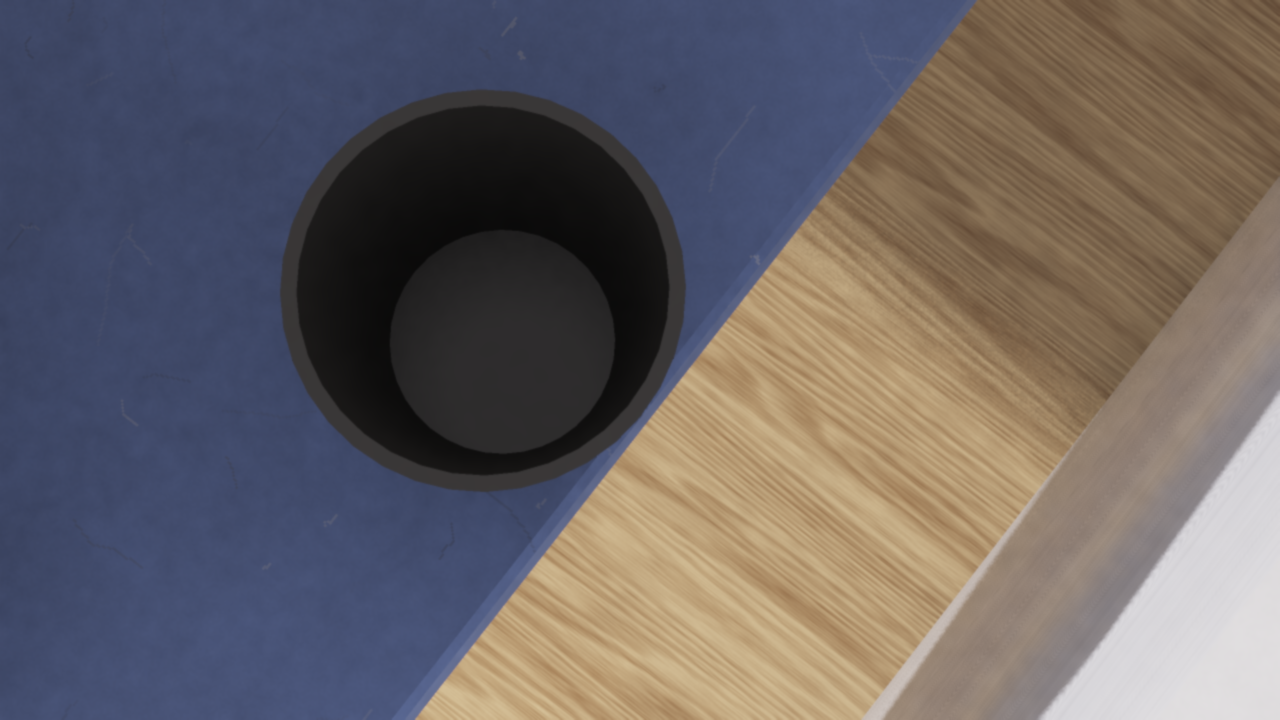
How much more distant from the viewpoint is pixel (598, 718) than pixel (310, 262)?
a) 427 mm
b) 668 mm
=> b
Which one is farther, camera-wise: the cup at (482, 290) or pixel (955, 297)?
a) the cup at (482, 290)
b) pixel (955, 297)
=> b
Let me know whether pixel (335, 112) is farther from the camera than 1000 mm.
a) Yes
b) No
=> b
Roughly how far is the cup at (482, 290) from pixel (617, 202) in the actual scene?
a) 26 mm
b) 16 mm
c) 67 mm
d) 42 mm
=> c
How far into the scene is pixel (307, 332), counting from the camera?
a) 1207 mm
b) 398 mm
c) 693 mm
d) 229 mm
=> c
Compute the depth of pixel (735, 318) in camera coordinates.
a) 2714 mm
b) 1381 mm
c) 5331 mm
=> b
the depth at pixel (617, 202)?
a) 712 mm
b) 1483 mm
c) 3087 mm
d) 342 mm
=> a
